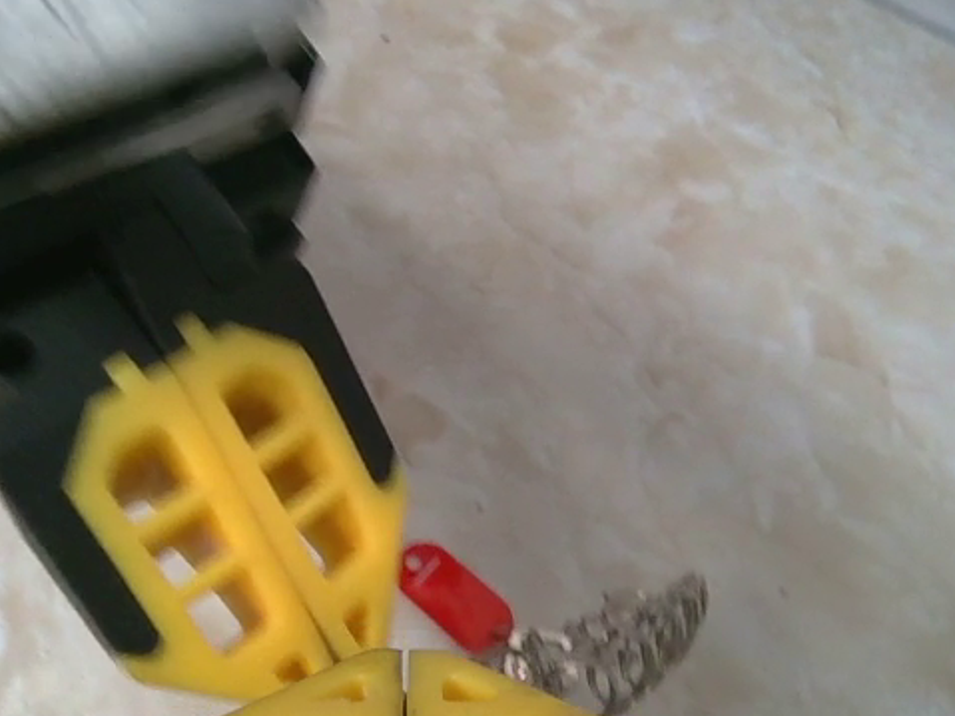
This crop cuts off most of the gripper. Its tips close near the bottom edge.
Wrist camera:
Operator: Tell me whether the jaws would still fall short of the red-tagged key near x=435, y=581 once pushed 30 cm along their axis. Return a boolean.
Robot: false
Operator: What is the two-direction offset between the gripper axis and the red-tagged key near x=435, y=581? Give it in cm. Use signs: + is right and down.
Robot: 1.1, 10.7
